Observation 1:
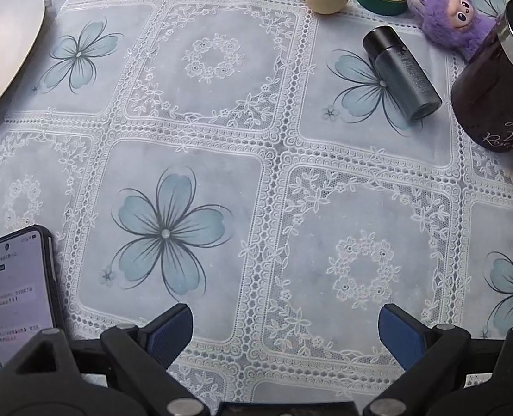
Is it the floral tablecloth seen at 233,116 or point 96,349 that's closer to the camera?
Point 96,349
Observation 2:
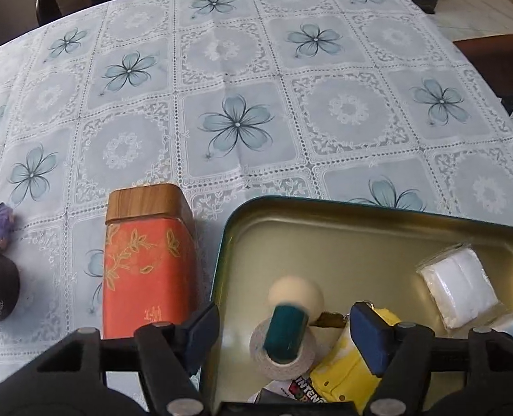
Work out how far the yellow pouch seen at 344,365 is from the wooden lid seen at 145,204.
17.7 centimeters
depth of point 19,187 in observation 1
22.4 centimeters
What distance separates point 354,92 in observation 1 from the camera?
22.5 centimeters
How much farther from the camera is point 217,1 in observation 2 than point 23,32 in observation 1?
22.3 centimeters
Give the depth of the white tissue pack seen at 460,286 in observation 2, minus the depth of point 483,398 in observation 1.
19.1 centimeters
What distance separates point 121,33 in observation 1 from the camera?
25.0 centimeters
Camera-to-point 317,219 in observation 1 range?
20.6 centimeters
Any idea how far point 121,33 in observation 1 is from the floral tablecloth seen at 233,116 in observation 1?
13.4 centimeters
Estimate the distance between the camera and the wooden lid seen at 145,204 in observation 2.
24.6 centimeters
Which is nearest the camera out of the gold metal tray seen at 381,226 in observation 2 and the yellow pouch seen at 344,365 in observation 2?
The yellow pouch
